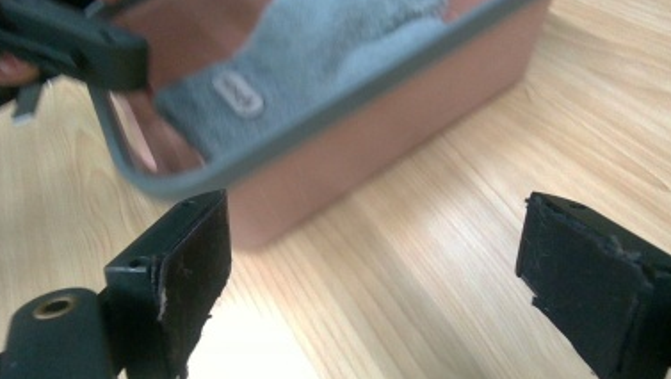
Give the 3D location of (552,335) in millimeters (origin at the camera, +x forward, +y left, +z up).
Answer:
(183, -104, -70)

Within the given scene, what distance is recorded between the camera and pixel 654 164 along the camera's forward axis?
220mm

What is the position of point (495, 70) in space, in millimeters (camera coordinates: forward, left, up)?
(235, -97, 72)

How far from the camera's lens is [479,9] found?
0.608 feet

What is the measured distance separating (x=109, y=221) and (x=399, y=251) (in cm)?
20.3

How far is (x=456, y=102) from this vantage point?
0.24m

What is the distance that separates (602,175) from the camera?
8.76 inches

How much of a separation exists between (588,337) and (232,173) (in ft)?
0.44

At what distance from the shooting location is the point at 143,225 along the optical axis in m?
0.27

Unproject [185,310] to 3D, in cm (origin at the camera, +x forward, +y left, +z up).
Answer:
(7.2, 2.8, -2.3)

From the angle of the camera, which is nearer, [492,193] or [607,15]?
[492,193]

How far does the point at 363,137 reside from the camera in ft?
0.68

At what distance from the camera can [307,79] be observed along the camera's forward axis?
0.22 metres

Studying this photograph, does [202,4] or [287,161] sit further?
[202,4]

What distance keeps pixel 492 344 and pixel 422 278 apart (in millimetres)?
46

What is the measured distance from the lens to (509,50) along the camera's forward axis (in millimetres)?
229

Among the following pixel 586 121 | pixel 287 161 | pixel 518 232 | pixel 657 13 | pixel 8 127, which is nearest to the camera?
pixel 287 161

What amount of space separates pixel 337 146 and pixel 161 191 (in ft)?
0.28

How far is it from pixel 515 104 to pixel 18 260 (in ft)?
1.18

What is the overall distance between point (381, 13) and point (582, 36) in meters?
0.16

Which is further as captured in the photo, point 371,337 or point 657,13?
point 657,13

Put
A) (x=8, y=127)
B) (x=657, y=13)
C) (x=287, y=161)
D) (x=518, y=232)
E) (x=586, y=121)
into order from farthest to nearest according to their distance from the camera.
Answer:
(x=8, y=127) → (x=657, y=13) → (x=586, y=121) → (x=518, y=232) → (x=287, y=161)

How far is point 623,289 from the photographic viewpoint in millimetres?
65
